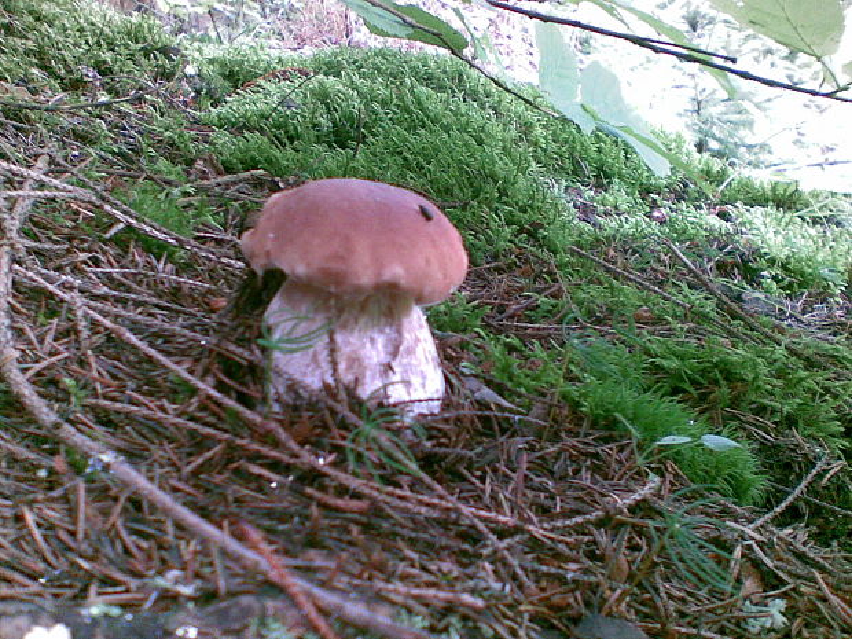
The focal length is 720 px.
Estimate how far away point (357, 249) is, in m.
0.310
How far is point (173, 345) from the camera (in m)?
0.379
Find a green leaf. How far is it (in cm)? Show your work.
Position in the image: (619, 114)
Edges: (583, 69), (665, 173)
Size in the image = sqrt((665 - 583)**2 + (173 - 69)**2) = 132 px
Actual size ~ 5.3 cm
Depth = focal length * actual size / size in the image = 720 * 5.3 / 132 = 28.9 cm
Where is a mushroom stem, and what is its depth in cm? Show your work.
Position in the image: (352, 349)
Edges: (267, 327), (441, 371)
Size in the image = sqrt((441 - 267)**2 + (371 - 327)**2) = 179 px
Actual size ~ 8.8 cm
Depth = focal length * actual size / size in the image = 720 * 8.8 / 179 = 35.4 cm
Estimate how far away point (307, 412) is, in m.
0.326
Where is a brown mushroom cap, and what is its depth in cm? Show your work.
Position in the image: (357, 241)
Edges: (245, 232), (465, 254)
Size in the image = sqrt((465 - 245)**2 + (254 - 232)**2) = 221 px
Actual size ~ 9.8 cm
Depth = focal length * actual size / size in the image = 720 * 9.8 / 221 = 31.9 cm
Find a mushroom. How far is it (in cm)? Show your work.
Position in the image: (356, 290)
Edges: (337, 177), (375, 403)
Size in the image = sqrt((375 - 337)**2 + (403 - 177)**2) = 229 px
Actual size ~ 10.7 cm
Depth = focal length * actual size / size in the image = 720 * 10.7 / 229 = 33.6 cm
